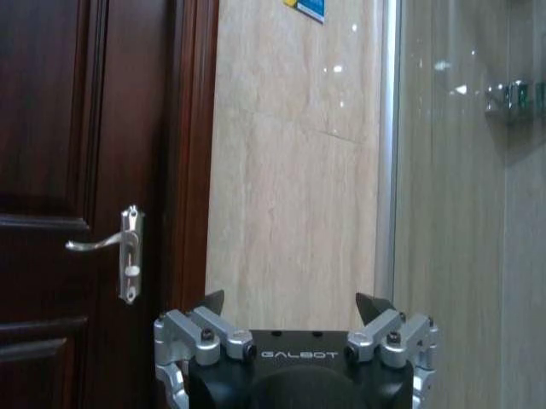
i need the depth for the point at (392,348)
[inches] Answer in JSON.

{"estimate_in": 4.8}

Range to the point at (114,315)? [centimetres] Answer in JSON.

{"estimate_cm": 52.5}

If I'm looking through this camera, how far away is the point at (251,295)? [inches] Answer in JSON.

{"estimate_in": 22.5}

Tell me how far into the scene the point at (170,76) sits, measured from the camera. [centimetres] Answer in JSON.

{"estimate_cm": 55.1}

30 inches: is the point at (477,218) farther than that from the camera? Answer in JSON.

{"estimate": true}

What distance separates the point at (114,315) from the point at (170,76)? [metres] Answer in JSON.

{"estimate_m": 0.367}

